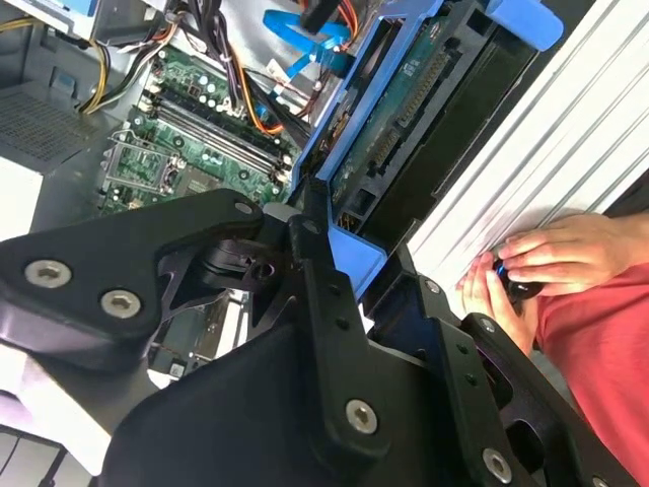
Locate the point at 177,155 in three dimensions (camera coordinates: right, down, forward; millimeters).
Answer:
(-153, -91, 424)

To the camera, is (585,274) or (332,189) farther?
(585,274)

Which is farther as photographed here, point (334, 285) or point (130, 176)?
point (130, 176)

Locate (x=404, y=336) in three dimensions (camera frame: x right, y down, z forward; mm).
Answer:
(23, 27, 114)

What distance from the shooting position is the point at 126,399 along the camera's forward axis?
0.209ft

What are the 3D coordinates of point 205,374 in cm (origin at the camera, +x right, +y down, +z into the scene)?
(-1.9, 2.2, 6.6)

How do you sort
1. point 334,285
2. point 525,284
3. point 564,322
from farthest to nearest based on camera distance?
point 564,322
point 525,284
point 334,285

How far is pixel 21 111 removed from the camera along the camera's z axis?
339 millimetres

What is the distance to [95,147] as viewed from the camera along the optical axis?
0.369 metres

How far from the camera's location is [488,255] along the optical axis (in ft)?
1.682

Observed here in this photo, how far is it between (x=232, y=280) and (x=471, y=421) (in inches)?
2.56

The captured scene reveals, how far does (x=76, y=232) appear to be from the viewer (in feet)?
0.243

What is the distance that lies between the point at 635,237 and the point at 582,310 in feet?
0.803

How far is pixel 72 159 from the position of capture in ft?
1.075

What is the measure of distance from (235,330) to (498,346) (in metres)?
0.420

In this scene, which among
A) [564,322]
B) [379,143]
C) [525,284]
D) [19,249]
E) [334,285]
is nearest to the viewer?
[19,249]

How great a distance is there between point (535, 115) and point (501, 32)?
39.2 cm

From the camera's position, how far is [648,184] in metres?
0.507

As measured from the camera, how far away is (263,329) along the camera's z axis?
103 millimetres

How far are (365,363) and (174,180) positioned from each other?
414mm

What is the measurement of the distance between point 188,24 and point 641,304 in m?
0.693

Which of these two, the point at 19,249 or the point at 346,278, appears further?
the point at 346,278

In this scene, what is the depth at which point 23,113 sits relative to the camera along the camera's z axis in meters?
0.338
